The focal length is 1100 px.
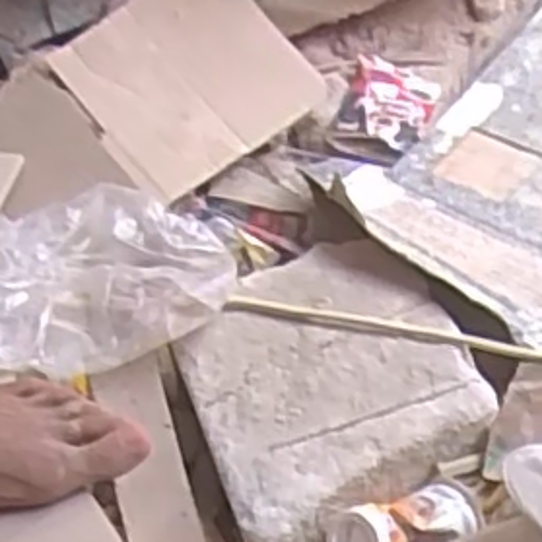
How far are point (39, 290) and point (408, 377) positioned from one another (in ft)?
0.978

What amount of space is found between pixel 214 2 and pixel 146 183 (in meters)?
0.193

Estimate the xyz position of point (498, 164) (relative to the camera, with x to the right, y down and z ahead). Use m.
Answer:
(0.204, -0.095, 1.000)

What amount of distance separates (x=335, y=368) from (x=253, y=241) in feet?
0.611

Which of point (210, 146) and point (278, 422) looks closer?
point (278, 422)

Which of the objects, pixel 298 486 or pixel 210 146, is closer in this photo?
pixel 298 486

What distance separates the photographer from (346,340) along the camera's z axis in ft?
2.661

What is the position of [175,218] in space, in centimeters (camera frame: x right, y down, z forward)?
(-8.0, -4.3, 93.3)

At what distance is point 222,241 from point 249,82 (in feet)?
0.510

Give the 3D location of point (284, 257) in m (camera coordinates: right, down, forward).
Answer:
(0.011, -0.010, 0.922)

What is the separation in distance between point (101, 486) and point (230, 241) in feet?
0.841

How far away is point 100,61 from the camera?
1.025m

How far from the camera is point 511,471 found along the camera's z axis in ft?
2.326

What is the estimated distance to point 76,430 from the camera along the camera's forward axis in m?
0.746

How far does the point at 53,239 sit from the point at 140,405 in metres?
0.175

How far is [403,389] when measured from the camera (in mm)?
775

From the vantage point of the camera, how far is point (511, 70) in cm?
106.6

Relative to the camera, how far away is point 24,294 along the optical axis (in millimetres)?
861

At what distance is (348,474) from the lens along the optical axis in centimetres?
73.5

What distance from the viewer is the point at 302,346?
814 mm
